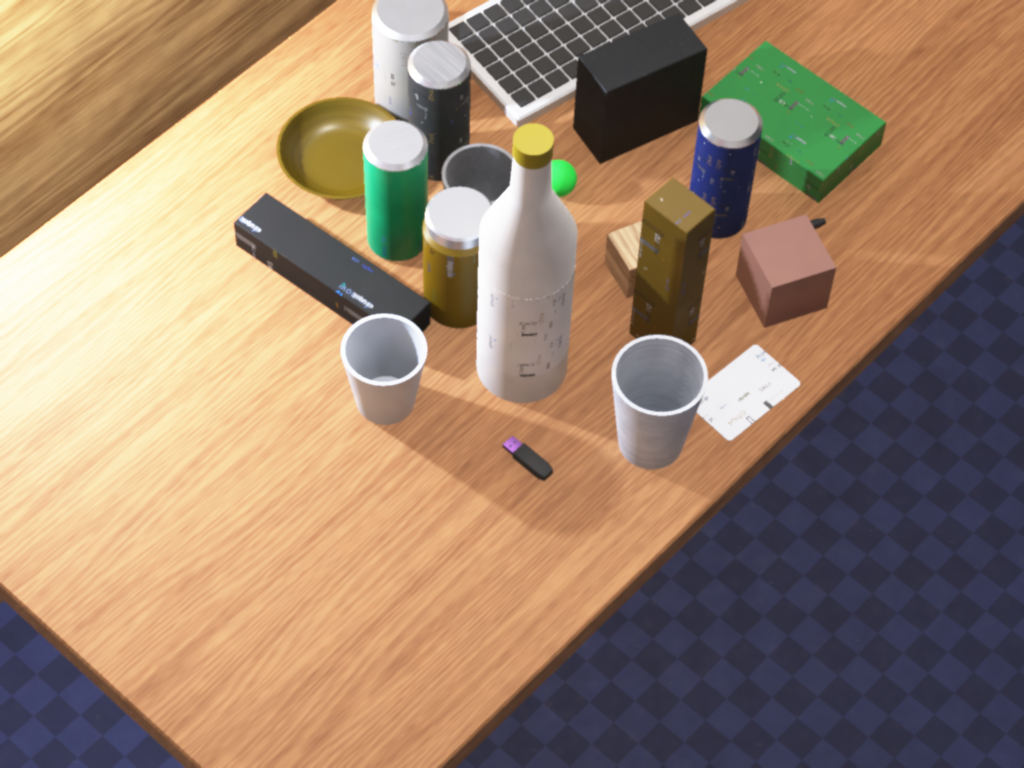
The range from the camera to the can at (726, 162) is 6.7 feet.
The straight-line distance between the box at (801, 121) and the can at (726, 162) is 0.5 feet.
Pixel (535, 102) sits 7.3 feet from the camera.
Of pixel (535, 249) and pixel (83, 71), the one farther from the camera is pixel (83, 71).
